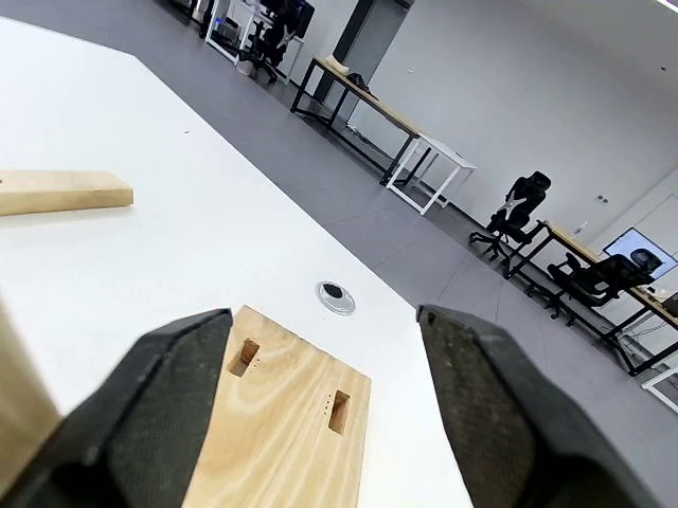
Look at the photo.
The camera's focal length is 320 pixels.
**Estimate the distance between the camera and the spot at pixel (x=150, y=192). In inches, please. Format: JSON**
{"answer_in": 12.9}

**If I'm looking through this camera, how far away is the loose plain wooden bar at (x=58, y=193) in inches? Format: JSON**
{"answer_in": 9.9}

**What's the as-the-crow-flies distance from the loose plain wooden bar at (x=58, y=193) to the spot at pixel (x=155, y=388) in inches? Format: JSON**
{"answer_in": 11.0}

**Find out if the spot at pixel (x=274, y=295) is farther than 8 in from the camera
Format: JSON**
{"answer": true}

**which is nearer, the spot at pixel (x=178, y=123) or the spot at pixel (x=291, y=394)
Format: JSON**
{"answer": "spot at pixel (x=291, y=394)"}

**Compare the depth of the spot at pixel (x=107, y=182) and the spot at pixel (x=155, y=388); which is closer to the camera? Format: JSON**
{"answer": "spot at pixel (x=155, y=388)"}

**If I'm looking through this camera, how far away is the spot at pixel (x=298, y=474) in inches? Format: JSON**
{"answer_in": 6.7}

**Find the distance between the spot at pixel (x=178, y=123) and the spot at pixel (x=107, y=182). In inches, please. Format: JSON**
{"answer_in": 8.6}

